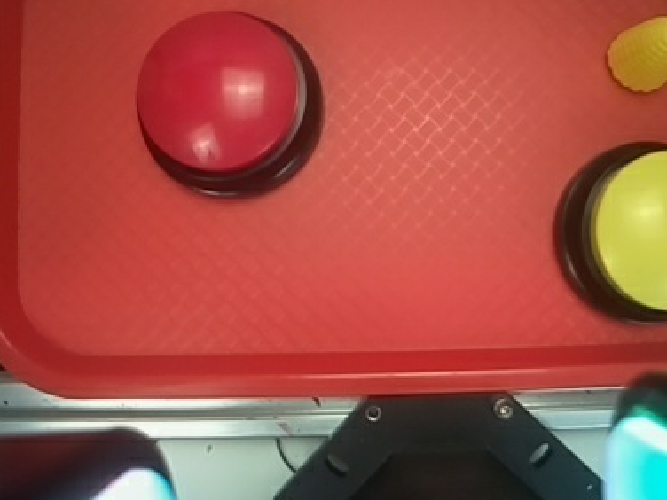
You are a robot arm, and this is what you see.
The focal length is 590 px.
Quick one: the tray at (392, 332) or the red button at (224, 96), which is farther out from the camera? Of the two, the red button at (224, 96) and the tray at (392, 332), the farther is the tray.
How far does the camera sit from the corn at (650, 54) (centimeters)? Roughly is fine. In camera coordinates, the corn at (650, 54) has a depth of 24 centimeters.
